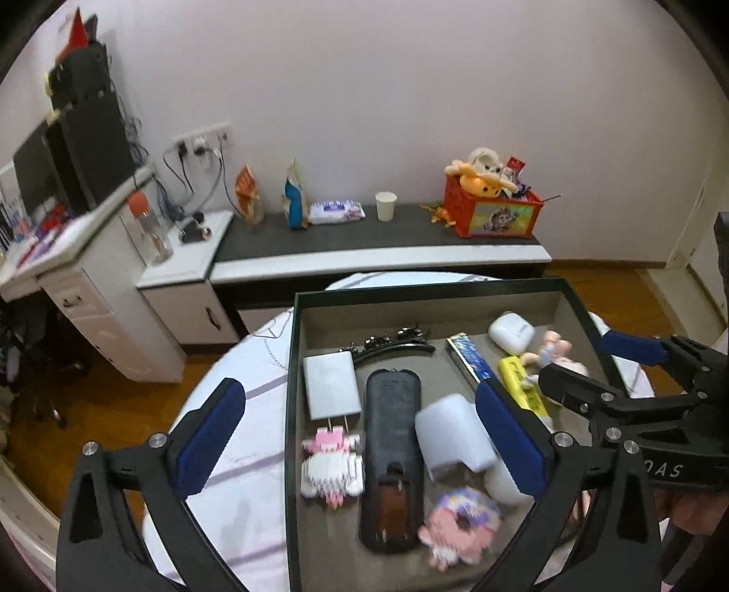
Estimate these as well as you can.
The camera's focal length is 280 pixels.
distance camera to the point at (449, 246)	87.9 centimetres
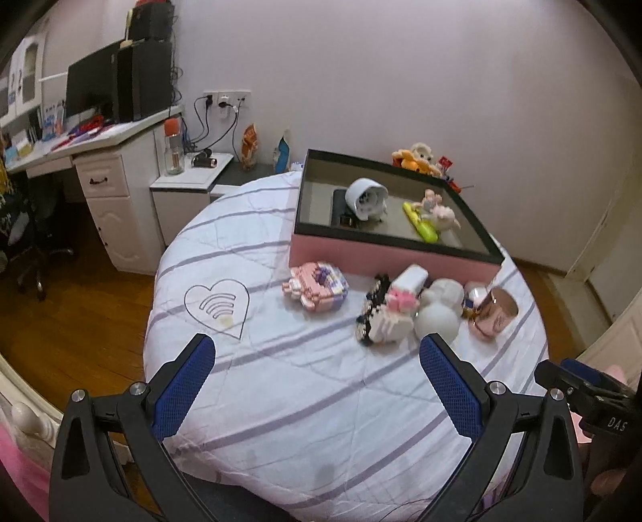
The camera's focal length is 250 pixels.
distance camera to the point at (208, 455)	13.3 centimetres
